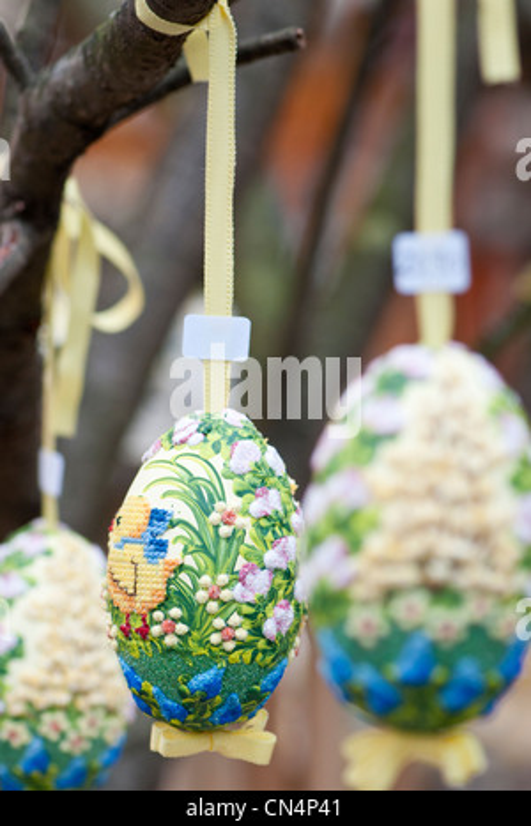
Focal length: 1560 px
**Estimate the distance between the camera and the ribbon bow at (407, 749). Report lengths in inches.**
14.7

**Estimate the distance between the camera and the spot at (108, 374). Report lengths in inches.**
24.1

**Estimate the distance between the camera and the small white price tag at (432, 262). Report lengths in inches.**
14.2

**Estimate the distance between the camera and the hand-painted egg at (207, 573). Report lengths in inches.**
13.0

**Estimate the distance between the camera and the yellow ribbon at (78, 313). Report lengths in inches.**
17.5

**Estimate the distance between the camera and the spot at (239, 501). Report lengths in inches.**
13.3

